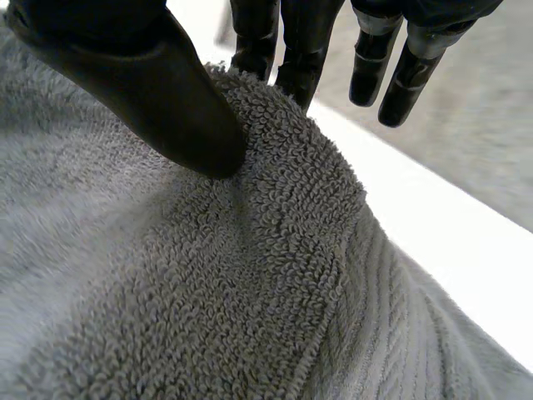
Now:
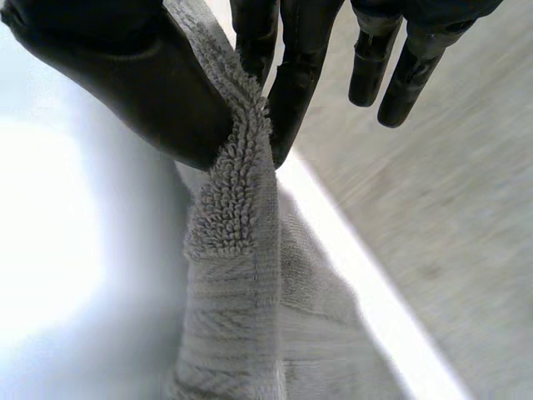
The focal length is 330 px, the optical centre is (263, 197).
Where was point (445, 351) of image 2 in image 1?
out of view
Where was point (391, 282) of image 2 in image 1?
[495, 210]
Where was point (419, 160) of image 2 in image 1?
[482, 61]
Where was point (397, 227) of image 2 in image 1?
[480, 146]
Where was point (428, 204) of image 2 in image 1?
[512, 107]
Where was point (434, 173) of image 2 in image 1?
[507, 69]
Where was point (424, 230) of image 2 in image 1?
[517, 138]
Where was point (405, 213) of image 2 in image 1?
[485, 128]
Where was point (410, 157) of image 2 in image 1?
[469, 61]
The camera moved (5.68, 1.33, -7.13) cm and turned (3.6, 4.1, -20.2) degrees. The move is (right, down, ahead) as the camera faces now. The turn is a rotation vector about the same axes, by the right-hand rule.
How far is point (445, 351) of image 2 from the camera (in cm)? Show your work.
Match in image 1: out of view, so can't triangulate
Depth by eye ≈ 52.3 cm
